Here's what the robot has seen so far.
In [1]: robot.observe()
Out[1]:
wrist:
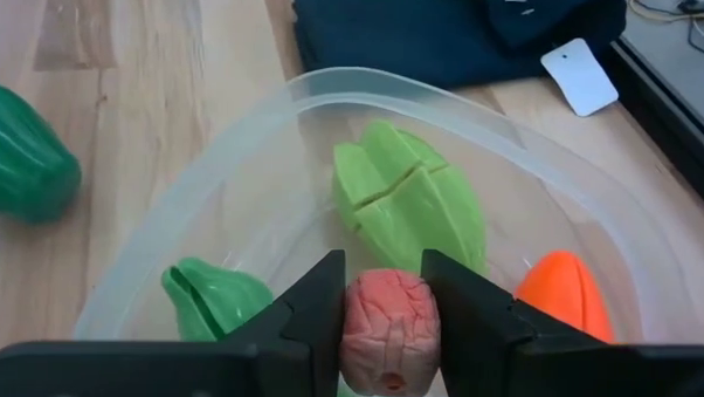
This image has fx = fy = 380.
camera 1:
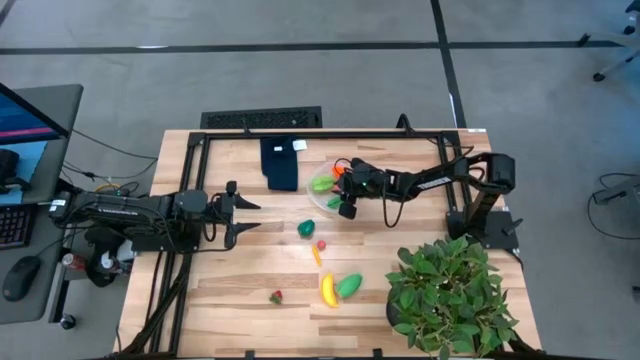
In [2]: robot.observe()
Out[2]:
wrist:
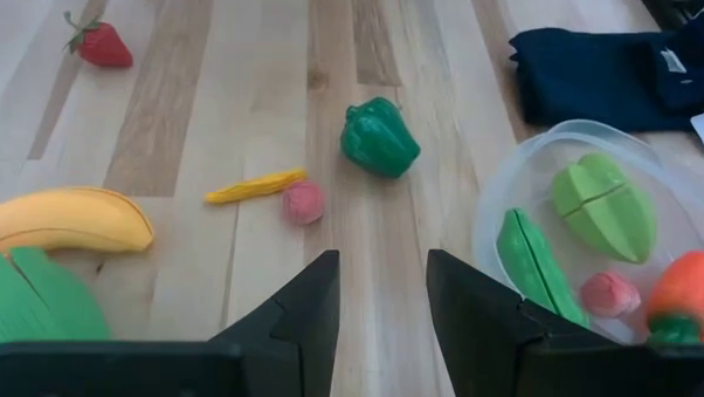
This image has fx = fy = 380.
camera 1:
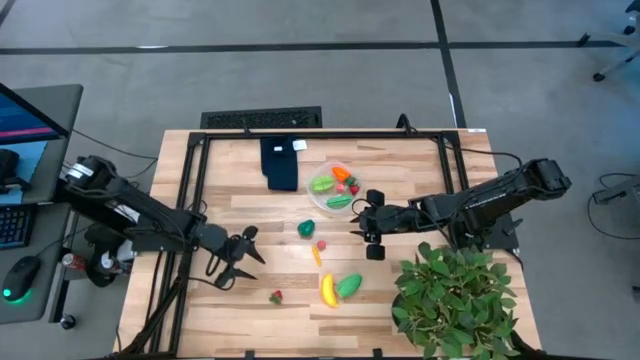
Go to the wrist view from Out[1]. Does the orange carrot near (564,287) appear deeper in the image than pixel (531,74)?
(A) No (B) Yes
(A)
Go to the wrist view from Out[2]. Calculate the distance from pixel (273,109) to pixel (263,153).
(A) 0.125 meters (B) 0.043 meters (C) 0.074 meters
(B)
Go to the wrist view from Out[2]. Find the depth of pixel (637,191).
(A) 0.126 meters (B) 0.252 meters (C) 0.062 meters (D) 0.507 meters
(B)
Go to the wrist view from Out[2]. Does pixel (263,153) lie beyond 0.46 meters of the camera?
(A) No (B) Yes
(A)
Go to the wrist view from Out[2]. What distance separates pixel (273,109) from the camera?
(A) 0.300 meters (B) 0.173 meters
(A)
